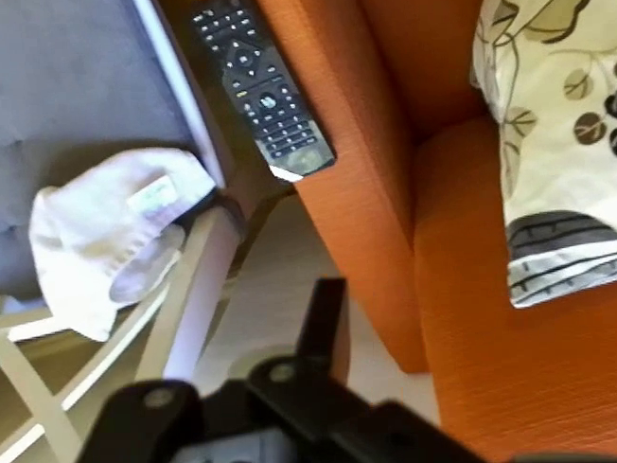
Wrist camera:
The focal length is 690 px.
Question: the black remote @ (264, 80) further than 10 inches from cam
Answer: yes

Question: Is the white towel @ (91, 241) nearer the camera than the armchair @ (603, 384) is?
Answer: no

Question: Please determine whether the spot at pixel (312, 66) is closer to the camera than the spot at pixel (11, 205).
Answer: yes

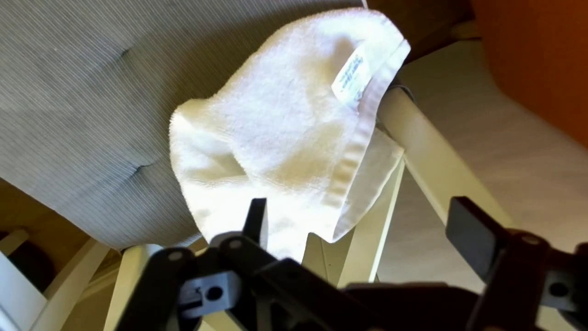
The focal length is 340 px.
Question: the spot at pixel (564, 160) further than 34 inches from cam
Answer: no

